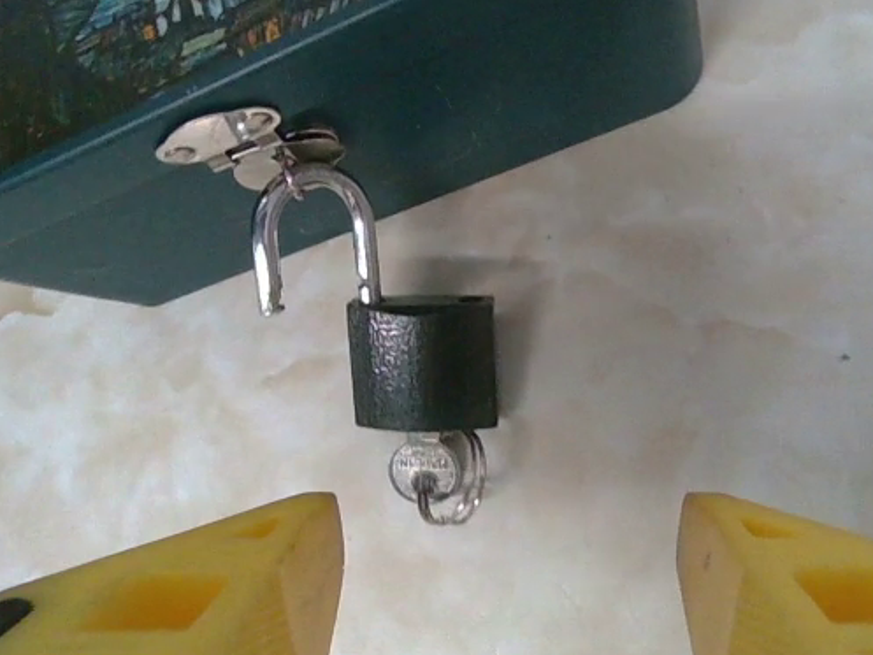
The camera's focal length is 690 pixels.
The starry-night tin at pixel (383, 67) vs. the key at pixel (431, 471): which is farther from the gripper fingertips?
the starry-night tin
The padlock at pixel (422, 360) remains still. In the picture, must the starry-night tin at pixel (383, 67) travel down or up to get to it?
down
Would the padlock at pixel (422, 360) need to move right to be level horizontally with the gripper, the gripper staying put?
yes
